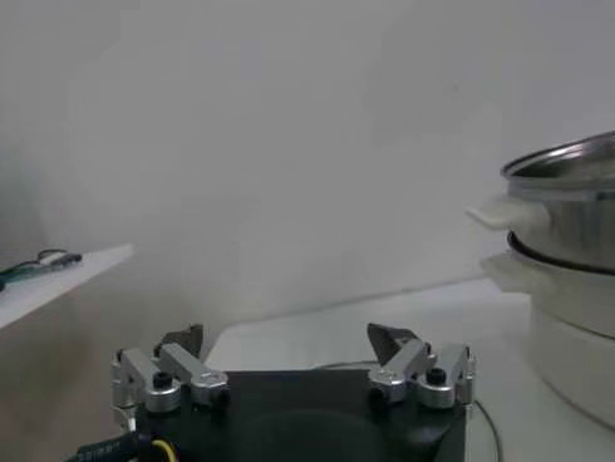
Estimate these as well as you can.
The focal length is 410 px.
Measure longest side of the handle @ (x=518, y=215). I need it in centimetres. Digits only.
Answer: 7.3
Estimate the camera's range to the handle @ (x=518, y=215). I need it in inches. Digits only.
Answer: 13.7
